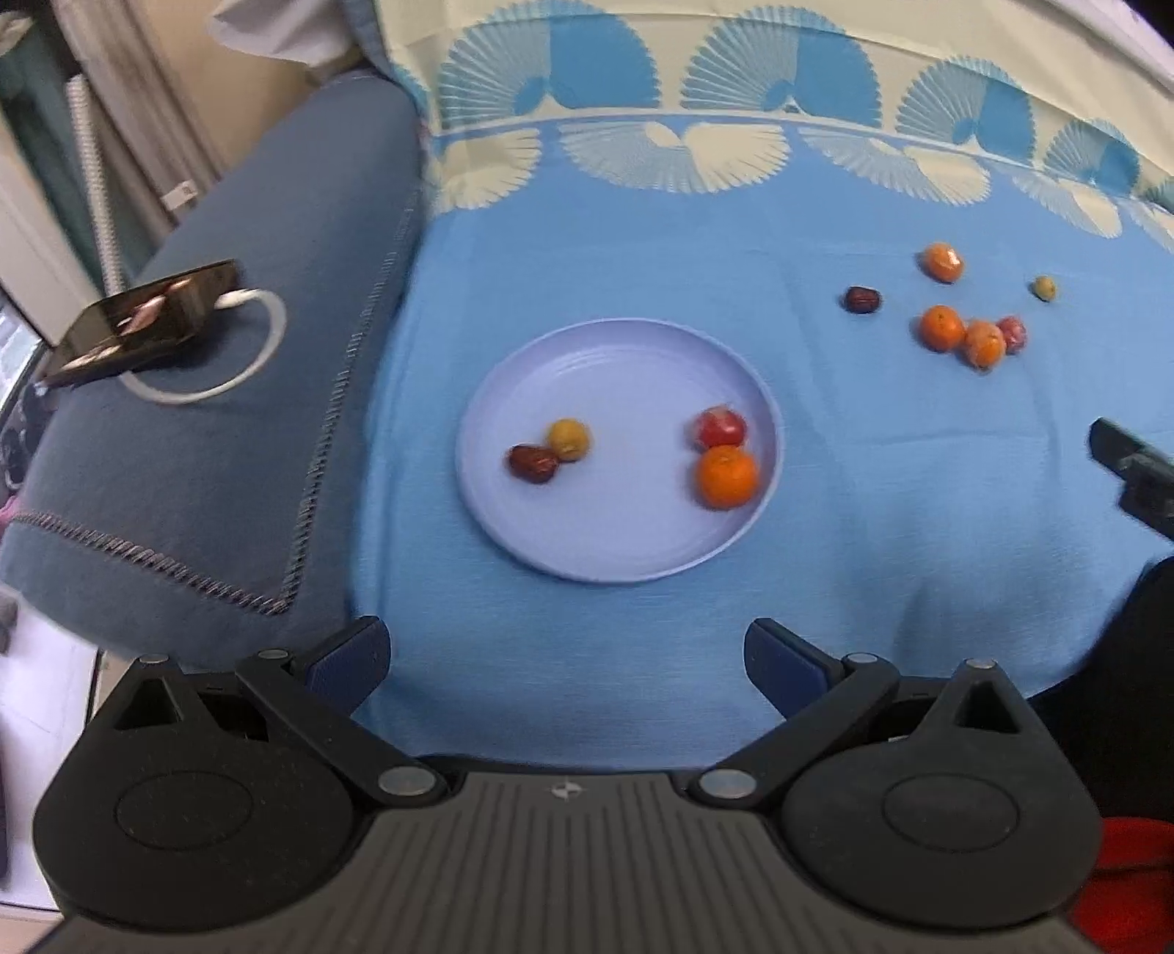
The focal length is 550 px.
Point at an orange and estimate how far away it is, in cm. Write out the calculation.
Position in the image: (727, 472)
Edge pixels: (695, 477), (758, 477)
Apparent span = 758 − 695 = 63 px
Real span ≈ 3.7 cm
Depth = focal length × real span ÷ apparent span = 550 × 3.7 ÷ 63 = 32.3 cm
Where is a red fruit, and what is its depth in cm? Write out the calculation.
Position in the image: (715, 428)
Edge pixels: (692, 430), (745, 424)
Apparent span = √((745 − 692)² + (430 − 424)²) = 53 px
Real span ≈ 3.4 cm
Depth = focal length × real span ÷ apparent span = 550 × 3.4 ÷ 53 = 35.3 cm
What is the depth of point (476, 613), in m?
0.31
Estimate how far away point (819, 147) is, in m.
0.53
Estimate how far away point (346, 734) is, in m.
0.07
